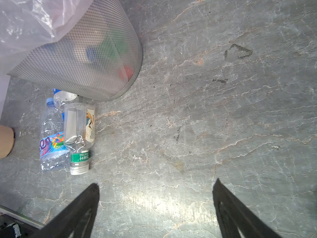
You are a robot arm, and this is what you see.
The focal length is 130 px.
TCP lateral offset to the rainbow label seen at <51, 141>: Left by 27.1 centimeters.
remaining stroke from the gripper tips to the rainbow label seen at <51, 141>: 22.5 centimeters.
